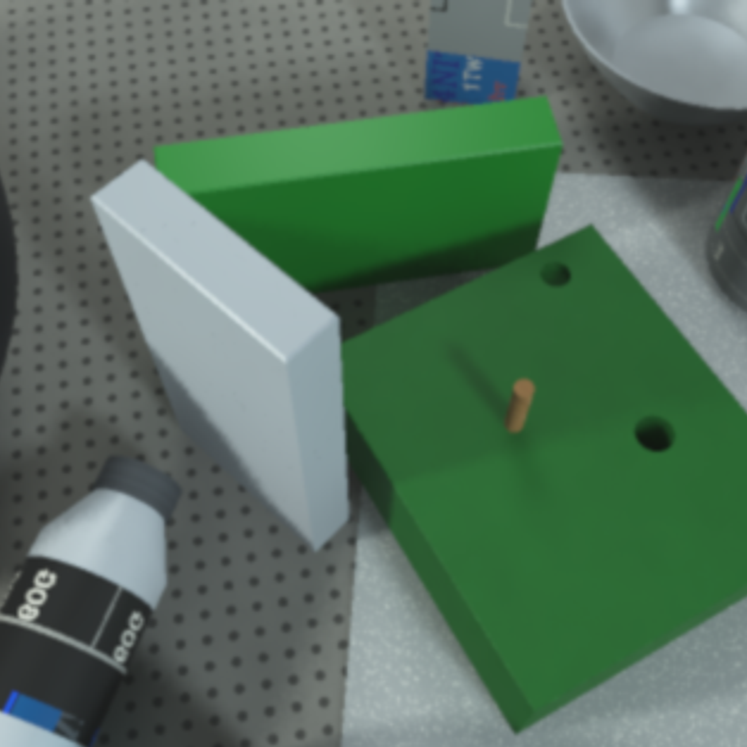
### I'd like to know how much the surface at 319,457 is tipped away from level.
Approx. 90°.

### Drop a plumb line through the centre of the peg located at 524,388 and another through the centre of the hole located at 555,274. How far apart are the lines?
Approx. 6.7 cm.

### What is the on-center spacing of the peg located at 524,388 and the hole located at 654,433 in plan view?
Approx. 4.9 cm.

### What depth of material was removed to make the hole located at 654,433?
Approx. 1.9 cm.

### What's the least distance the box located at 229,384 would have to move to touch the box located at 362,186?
Approx. 4.4 cm.

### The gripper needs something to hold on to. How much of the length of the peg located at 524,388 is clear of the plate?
Approx. 2.6 cm.

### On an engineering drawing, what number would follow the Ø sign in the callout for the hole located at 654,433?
Approx. 1.4 cm.

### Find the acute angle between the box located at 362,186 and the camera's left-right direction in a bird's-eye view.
Approx. 10°.

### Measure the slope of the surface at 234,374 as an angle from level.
Approx. 90°.

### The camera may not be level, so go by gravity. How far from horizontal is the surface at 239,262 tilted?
Approx. 0°.

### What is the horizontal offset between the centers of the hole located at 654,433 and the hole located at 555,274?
Approx. 7.3 cm.

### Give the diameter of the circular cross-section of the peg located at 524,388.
Approx. 0.7 cm.

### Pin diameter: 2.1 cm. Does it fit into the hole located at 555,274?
No.

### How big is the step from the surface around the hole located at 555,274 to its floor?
Approx. 0.5 cm.

